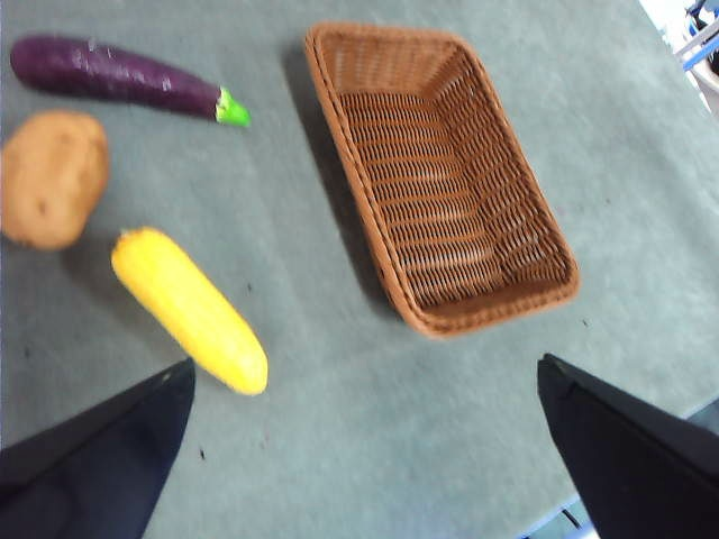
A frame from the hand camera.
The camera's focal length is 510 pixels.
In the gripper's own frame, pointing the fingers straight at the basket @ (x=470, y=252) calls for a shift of 9.9 cm right and 8.4 cm down.
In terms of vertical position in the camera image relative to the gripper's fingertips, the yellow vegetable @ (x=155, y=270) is further up.
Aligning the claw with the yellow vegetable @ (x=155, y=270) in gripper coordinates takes 13.6 cm left and 4.3 cm down.
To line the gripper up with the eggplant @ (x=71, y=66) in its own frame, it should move 21.2 cm left and 8.0 cm up.
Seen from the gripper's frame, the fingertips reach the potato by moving 19.2 cm left, 2.6 cm up and 20.6 cm forward.
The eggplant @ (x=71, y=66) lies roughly 36.0 cm from the fingertips.
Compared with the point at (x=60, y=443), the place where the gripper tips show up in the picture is higher.
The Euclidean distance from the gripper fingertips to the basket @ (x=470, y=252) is 37.7 cm.
